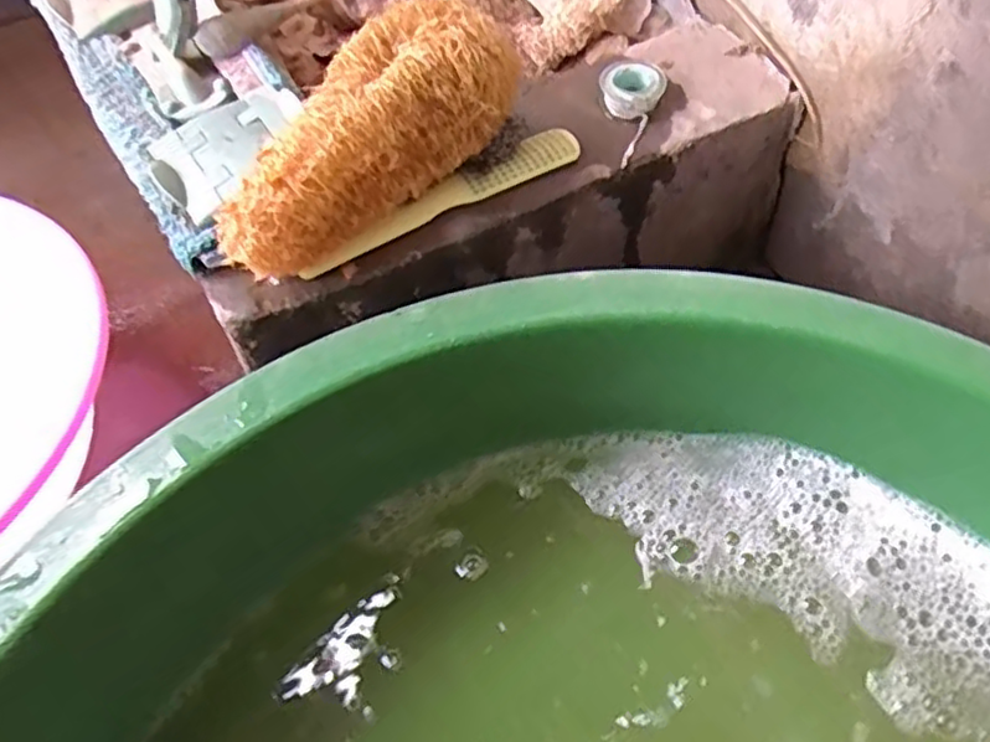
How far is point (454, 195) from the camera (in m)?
0.506
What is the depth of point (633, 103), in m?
0.570
